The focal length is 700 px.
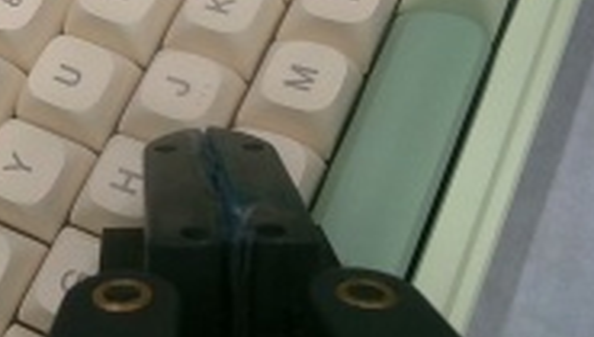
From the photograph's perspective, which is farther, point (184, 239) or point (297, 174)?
point (297, 174)

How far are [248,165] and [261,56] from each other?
0.122 feet

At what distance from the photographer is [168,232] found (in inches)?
3.28

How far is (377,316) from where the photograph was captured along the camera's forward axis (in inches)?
2.99

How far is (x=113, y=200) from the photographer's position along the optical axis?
0.111 m

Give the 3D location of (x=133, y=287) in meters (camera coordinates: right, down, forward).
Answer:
(-0.019, 0.013, 0.077)

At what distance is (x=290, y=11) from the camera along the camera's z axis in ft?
0.430

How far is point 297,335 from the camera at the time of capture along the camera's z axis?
3.30 inches

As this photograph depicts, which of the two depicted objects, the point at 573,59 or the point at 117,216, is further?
the point at 573,59

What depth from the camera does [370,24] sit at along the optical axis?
12.9 cm

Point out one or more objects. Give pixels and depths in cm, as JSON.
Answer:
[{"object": "green space bar", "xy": [402, 123], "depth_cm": 12.1}]

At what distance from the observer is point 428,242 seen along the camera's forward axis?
0.391 ft

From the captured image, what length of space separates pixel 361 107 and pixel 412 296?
0.051 meters

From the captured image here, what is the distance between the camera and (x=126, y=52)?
4.94 inches

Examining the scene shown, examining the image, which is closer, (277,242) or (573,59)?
(277,242)

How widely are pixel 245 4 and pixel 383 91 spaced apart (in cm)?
2.9

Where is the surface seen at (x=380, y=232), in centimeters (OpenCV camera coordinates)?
(1.2, 1.0, 11.3)

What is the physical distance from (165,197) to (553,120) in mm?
94
